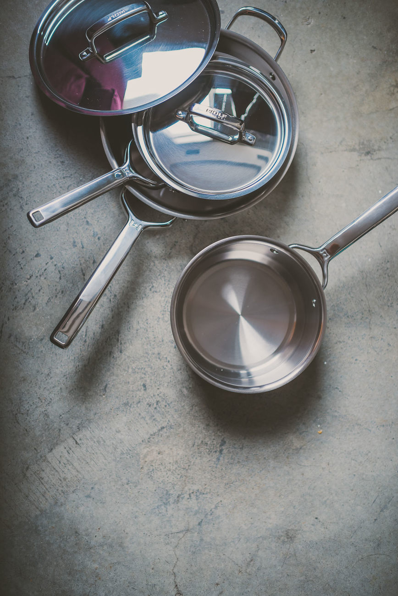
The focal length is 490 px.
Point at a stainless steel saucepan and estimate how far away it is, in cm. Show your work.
Pixel: (211, 134)
Edge pixels: (35, 225), (287, 84)
Span in pixels = √((287 − 35)² + (225 − 84)²) = 289 px
Real span ≈ 37.8 cm
Depth = focal length × real span / span in pixels = 490 × 37.8 / 289 = 64.1 cm
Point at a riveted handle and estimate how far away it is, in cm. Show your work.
Pixel: (101, 277)
Edge pixels: (56, 344), (140, 219)
Span in pixels = √((140 − 56)² + (344 − 219)²) = 151 px
Real span ≈ 18.6 cm
Depth = focal length × real span / span in pixels = 490 × 18.6 / 151 = 60.4 cm
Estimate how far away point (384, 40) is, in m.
0.719
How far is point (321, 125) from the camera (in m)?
0.709
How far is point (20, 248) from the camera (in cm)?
68.0
